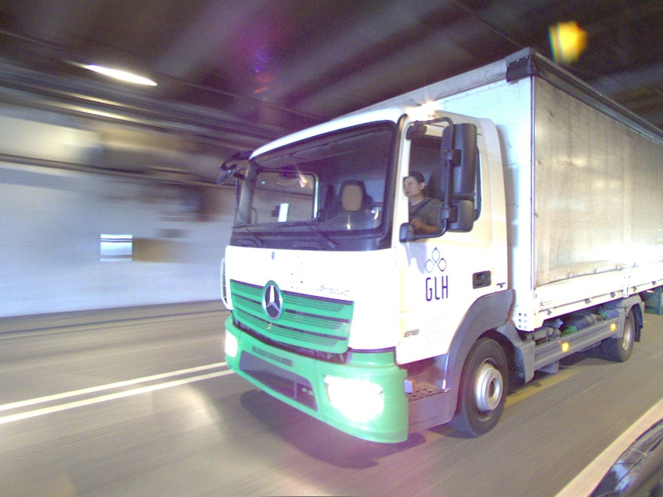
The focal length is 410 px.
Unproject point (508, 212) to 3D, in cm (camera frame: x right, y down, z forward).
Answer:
(149, -29, 354)

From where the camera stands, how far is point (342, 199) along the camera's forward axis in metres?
4.94

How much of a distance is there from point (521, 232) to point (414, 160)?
5.15 ft

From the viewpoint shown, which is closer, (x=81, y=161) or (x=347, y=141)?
(x=347, y=141)

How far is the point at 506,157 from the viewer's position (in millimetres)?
3771

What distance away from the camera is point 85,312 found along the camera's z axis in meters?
7.91

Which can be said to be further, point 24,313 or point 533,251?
point 24,313

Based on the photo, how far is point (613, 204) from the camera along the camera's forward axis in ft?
15.6

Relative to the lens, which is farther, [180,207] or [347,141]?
[180,207]

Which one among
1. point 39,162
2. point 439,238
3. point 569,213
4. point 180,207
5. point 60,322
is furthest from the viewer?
point 180,207

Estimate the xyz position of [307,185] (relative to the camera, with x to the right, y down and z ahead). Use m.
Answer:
(-0.30, -0.73, 4.92)

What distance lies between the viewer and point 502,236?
351 cm

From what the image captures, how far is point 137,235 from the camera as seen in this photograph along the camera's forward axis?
355 inches

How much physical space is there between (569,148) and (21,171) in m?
8.97

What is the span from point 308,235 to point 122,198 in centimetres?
707

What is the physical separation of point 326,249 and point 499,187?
1529mm

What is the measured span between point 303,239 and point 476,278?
1.40m

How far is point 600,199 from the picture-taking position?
447 cm

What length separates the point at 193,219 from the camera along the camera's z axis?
32.3ft

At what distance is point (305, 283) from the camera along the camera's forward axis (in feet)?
11.1

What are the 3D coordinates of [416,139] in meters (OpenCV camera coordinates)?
(0.58, -0.72, 2.86)

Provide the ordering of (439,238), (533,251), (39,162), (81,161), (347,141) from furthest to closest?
(81,161) > (39,162) > (533,251) > (347,141) > (439,238)

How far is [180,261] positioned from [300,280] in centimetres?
711
